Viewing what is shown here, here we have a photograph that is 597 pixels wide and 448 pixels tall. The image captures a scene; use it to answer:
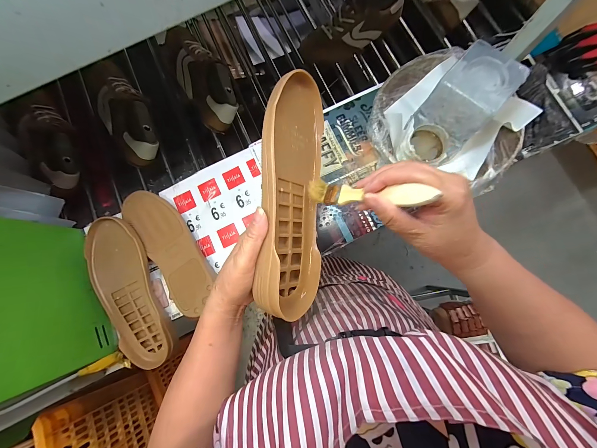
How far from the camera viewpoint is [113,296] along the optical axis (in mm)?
472

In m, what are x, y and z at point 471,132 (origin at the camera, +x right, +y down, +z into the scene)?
(0.298, -0.158, 0.431)

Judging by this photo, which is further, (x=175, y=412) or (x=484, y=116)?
(x=484, y=116)

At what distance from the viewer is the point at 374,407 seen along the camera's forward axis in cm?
21.1

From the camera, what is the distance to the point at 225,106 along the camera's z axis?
546 mm

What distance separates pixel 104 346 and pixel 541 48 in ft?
3.512

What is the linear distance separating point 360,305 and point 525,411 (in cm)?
17.4

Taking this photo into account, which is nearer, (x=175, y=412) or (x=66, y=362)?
(x=175, y=412)

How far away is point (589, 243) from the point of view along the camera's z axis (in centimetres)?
115.7

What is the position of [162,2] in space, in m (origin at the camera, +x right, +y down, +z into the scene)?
(-0.141, -0.229, 0.260)

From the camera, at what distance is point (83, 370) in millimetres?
416

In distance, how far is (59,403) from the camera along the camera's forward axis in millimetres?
600

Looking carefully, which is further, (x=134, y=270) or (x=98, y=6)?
(x=134, y=270)

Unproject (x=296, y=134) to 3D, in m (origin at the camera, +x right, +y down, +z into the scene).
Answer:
(-0.003, -0.113, 0.315)

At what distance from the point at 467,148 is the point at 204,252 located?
55.9cm

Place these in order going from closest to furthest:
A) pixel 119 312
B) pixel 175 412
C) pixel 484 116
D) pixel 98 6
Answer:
pixel 98 6 < pixel 175 412 < pixel 484 116 < pixel 119 312

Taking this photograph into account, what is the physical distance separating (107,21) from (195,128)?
0.595 m

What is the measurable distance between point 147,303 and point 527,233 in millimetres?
1559

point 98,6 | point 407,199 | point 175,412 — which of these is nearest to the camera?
point 407,199

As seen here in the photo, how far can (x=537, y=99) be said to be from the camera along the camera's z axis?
463 millimetres

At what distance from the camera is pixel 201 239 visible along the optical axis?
517 mm

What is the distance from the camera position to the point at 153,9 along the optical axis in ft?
0.858

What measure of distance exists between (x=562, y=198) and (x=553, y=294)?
1.463 m
